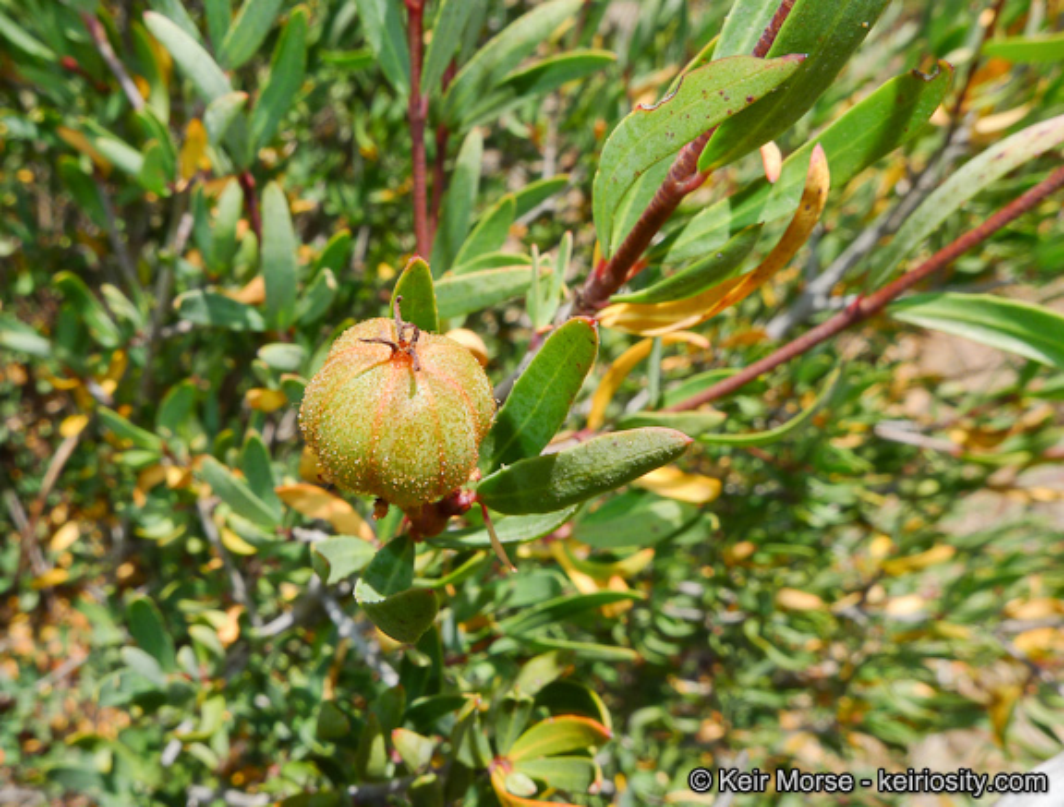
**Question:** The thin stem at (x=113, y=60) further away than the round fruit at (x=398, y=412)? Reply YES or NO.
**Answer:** YES

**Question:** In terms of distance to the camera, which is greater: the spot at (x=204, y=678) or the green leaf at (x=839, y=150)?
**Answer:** the spot at (x=204, y=678)

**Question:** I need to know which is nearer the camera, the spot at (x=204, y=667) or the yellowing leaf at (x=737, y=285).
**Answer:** the yellowing leaf at (x=737, y=285)

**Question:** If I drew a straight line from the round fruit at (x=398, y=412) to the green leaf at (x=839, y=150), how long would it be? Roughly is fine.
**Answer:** 28 millimetres

